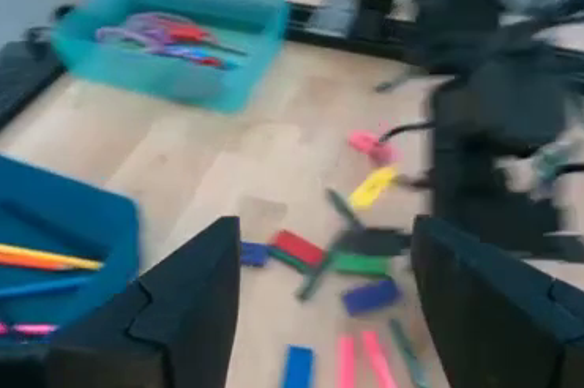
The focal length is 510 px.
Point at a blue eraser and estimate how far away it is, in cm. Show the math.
Pixel: (374, 295)
Edges: (344, 305), (397, 289)
Size in pixels = √((397 − 344)² + (305 − 289)²) = 55 px
Actual size ≈ 4.8 cm
Distance = focal length × actual size ÷ size in pixels = 510 × 4.8 ÷ 55 = 44.5 cm
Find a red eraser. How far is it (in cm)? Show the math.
Pixel: (286, 240)
Edges: (275, 235), (321, 260)
Size in pixels = √((321 − 275)² + (260 − 235)²) = 52 px
Actual size ≈ 4.8 cm
Distance = focal length × actual size ÷ size in pixels = 510 × 4.8 ÷ 52 = 47.1 cm
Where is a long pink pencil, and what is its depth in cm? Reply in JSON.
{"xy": [370, 343], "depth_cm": 40.7}
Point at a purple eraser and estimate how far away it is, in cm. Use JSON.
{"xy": [254, 253], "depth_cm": 46.3}
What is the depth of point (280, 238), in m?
0.476
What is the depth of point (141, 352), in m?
0.054
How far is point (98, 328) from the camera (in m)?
0.061
